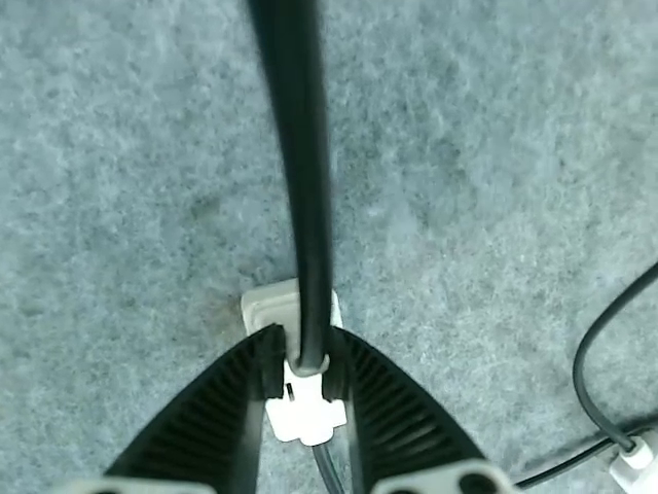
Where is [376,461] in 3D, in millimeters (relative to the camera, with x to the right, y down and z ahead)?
(6, 39, 85)

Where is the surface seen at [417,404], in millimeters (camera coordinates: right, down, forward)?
(16, 32, 95)

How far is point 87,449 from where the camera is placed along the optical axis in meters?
0.159

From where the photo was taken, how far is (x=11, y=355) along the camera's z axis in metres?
0.143

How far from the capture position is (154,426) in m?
0.089

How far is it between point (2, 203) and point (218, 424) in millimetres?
91

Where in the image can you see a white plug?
[304,417]

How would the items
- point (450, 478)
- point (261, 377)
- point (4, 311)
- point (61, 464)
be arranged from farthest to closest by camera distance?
point (61, 464), point (4, 311), point (261, 377), point (450, 478)

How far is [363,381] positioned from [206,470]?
0.037 m

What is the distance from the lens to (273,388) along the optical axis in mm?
112

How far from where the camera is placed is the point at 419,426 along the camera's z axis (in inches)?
3.56

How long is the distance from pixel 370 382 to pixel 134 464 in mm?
48

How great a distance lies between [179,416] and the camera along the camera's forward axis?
0.091 metres

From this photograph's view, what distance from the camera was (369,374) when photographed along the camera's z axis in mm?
105

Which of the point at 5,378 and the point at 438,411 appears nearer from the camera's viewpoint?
the point at 438,411

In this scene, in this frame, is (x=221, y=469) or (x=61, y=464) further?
(x=61, y=464)

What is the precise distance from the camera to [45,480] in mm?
161
